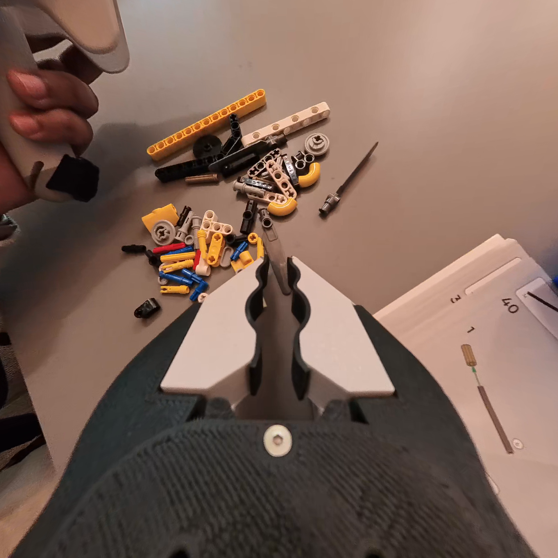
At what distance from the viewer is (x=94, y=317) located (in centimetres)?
17.0

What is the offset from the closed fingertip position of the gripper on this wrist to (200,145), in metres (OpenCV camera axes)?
(-0.062, -0.092, 0.033)

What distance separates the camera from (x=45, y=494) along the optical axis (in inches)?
7.72

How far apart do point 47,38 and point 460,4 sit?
11.95 inches

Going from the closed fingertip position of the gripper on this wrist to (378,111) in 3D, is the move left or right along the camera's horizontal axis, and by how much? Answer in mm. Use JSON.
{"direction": "right", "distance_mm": 77}

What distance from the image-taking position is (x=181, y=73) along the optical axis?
20.6 centimetres

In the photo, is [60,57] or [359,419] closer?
[359,419]

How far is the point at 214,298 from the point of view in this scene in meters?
0.10

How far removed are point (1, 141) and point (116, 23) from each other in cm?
8.9

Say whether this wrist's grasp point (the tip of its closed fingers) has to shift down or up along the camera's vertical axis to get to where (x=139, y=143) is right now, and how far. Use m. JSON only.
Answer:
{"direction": "up", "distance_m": 0.099}

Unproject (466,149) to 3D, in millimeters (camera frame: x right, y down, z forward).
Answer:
(135, -94, 169)

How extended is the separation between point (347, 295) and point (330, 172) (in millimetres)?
93

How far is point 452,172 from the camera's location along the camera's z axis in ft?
0.55

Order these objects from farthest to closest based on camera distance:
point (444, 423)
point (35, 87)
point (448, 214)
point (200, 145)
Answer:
point (200, 145)
point (448, 214)
point (35, 87)
point (444, 423)

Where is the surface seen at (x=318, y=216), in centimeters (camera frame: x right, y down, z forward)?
(2.9, -4.5, 16.9)

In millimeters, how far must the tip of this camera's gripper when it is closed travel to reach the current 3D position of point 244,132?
113

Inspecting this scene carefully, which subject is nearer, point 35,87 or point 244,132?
point 35,87

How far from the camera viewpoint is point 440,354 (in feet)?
0.47

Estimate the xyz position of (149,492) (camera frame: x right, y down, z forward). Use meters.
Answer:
(-0.024, 0.039, 0.043)

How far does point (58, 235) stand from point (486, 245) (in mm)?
313

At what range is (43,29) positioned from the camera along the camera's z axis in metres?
0.13

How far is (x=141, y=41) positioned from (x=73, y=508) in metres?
0.33

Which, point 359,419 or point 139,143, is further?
point 139,143

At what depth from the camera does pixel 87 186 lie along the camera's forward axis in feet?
0.50

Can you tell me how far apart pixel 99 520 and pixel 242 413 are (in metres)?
0.12

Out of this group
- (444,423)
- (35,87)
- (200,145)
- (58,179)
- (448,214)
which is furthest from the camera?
(200,145)

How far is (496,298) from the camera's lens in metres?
0.15
